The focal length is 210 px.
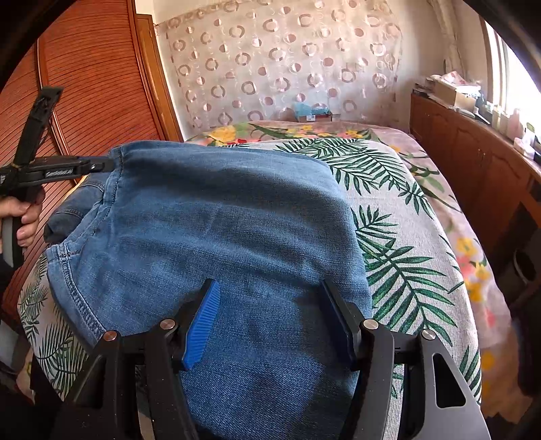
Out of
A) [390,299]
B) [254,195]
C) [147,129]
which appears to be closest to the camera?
[390,299]

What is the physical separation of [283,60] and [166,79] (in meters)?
1.248

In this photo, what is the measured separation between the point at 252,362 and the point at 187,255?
0.093 m

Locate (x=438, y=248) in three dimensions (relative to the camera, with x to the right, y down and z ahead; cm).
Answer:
(16.7, 0.9, 15.8)

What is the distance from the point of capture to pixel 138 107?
37.99 inches

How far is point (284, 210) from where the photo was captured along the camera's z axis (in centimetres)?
17.6

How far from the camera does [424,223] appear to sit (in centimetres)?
18.3

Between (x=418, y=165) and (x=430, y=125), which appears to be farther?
(x=430, y=125)

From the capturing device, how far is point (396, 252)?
0.167m

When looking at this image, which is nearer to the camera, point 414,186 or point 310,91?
point 414,186

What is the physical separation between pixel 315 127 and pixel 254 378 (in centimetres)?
145.8

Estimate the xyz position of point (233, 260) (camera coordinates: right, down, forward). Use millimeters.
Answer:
(-22, 16, 149)

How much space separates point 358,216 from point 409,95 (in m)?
2.110

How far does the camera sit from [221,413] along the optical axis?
8.0 cm

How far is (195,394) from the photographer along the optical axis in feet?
0.284

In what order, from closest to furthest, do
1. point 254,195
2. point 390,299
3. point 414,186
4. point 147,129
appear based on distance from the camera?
point 390,299 → point 254,195 → point 414,186 → point 147,129

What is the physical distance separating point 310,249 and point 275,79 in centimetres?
207.2

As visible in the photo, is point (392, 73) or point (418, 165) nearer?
point (418, 165)

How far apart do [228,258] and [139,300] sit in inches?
3.00

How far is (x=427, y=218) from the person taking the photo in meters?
0.187

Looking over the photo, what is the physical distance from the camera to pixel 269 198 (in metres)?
0.185

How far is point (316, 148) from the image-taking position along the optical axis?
1.152 feet

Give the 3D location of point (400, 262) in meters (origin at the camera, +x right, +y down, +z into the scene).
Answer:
(0.117, 0.020, 0.159)
